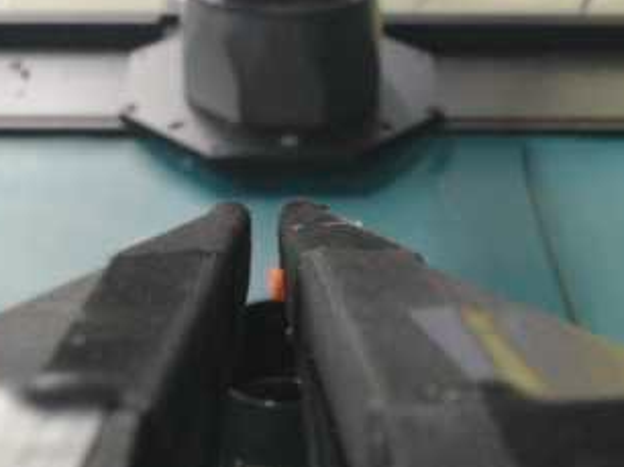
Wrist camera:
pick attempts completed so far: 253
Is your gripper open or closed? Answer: It is mostly closed, with a narrow gap left between the fingertips.
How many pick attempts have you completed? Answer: 253 pick attempts
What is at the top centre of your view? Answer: a dark cylinder on an angular base plate
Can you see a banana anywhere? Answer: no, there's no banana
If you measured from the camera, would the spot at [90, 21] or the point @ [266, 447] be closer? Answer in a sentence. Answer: Looking at the spot at [90, 21] and the point @ [266, 447], the camera sits closer to the point @ [266, 447].
